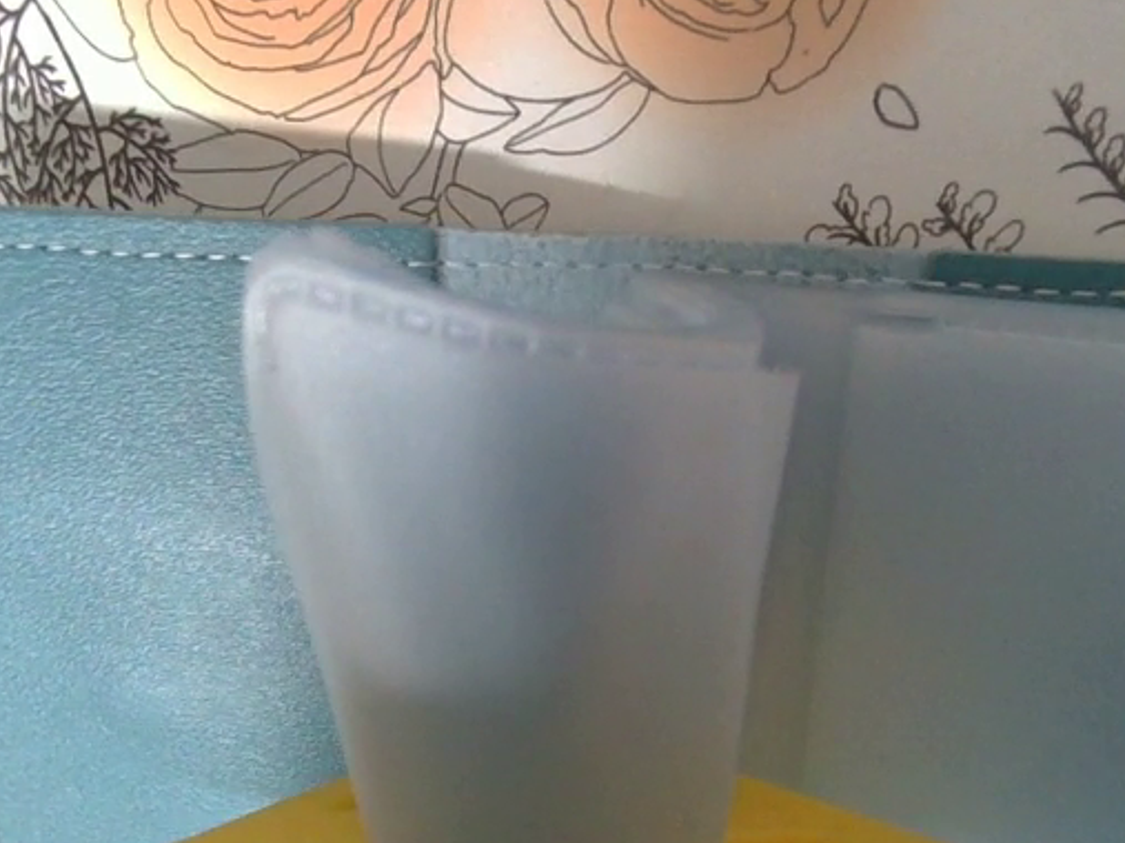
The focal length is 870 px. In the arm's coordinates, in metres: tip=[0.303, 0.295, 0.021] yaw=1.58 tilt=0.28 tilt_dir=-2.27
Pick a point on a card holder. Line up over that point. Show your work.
Card holder: at (990, 664)
Going straight down, the gripper lands at: (538, 770)
Offset right in the picture ≈ 0.044 m
Offset up in the picture ≈ 0.018 m
Picture right, in the arm's axes = (cos(yaw), sin(yaw)) = (cos(1.58), sin(1.58)) = (-0.009, 1.000)
Picture up, in the arm's axes = (-sin(yaw), cos(yaw)) = (-1.000, -0.009)
Move = offset right * picture right + offset up * picture up = 0.044 * (-0.009, 1.000) + 0.018 * (-1.000, -0.009) = (-0.018, 0.044) m
New position = tip + move = (0.303, 0.295) + (-0.018, 0.044) = (0.285, 0.339) m
Distance to move = sqrt((-0.018)^2 + 0.044^2) = 0.048 m
Lined up already (within 0.02 m)? 0.048 >= 0.02, so no
